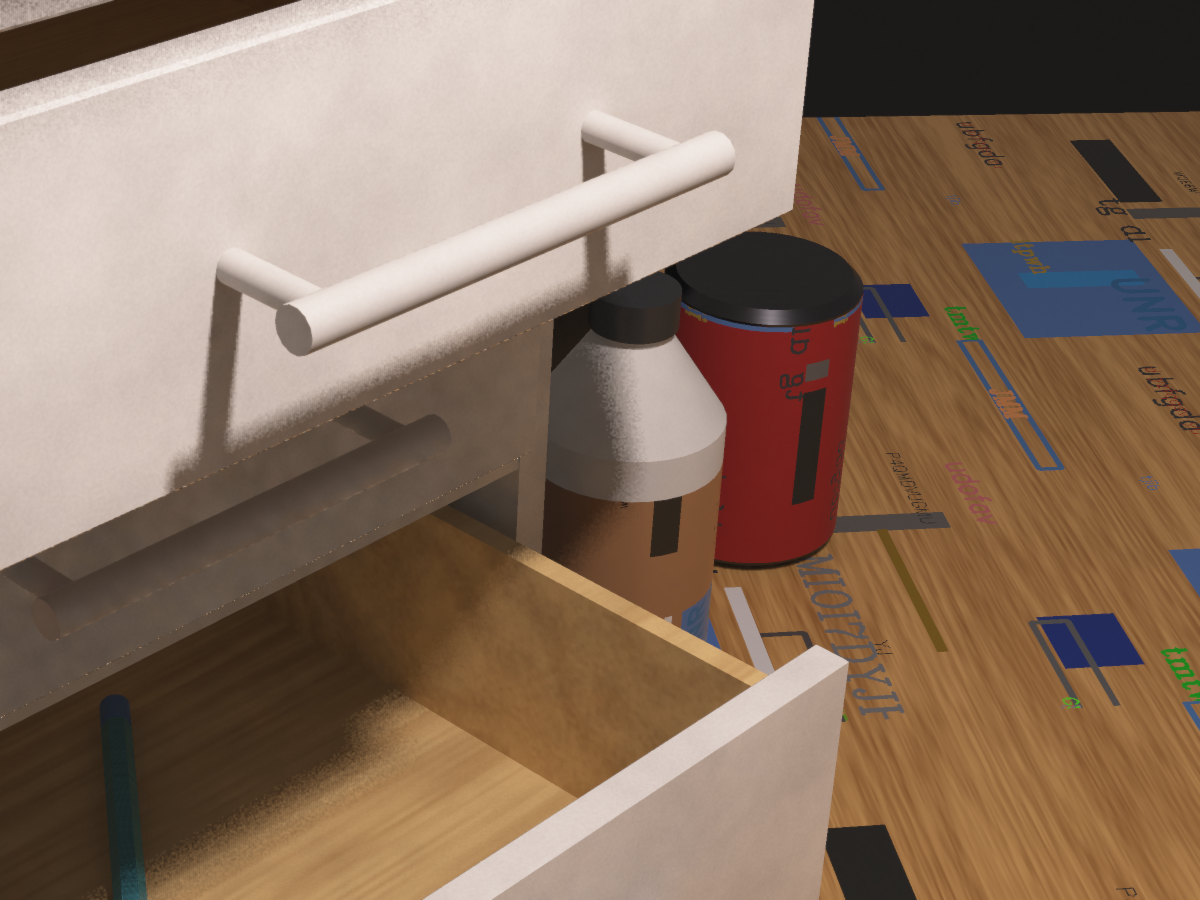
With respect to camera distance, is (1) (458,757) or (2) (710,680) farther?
(1) (458,757)

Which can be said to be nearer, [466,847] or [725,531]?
[466,847]

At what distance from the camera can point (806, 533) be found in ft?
3.158

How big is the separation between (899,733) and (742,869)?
0.171 m

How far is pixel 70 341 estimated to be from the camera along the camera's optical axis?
0.499 metres

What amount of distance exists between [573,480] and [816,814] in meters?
0.147

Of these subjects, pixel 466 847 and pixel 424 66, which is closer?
pixel 424 66

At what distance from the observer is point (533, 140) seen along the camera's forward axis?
1.919ft

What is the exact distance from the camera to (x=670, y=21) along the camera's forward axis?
60.8 centimetres

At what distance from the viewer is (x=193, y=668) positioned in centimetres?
86.3

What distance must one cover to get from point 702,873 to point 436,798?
0.132 meters

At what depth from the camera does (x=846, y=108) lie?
10.424 ft

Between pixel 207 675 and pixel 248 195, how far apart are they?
1.204ft

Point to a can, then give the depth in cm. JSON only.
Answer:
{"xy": [774, 386], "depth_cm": 92.2}

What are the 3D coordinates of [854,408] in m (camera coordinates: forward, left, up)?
(1.081, -0.108, 0.018)

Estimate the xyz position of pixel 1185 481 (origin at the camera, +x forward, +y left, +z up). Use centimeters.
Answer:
(104.2, -24.0, -1.3)

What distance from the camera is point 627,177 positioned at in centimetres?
56.3

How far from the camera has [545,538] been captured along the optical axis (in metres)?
0.848
